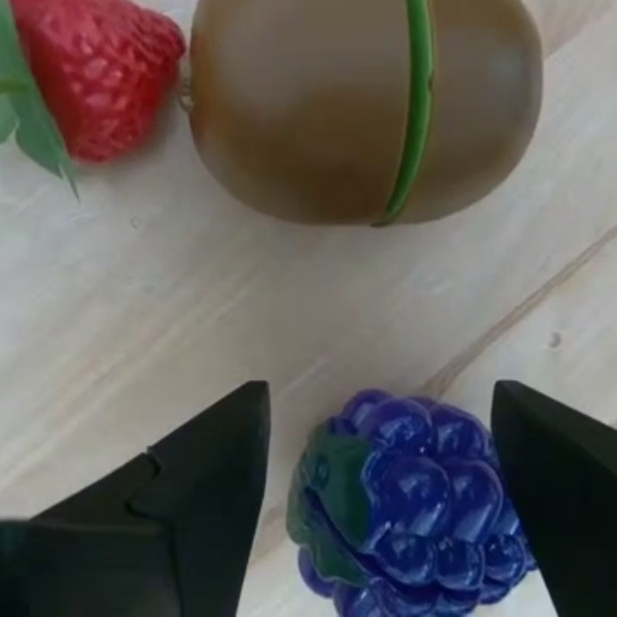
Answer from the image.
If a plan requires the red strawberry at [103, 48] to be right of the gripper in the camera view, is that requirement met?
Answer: no
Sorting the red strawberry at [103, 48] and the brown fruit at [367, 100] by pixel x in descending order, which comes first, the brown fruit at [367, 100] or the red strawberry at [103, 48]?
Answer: the brown fruit
